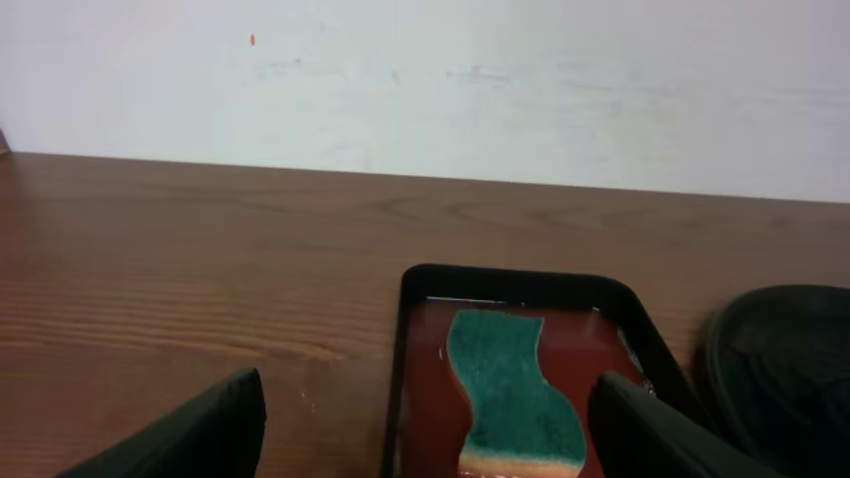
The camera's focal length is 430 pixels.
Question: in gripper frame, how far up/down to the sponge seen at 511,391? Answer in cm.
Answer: Shift 13.1 cm down.

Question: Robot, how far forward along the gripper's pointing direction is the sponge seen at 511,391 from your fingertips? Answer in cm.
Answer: I'd say 12.9 cm.

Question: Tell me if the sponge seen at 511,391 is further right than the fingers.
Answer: Yes

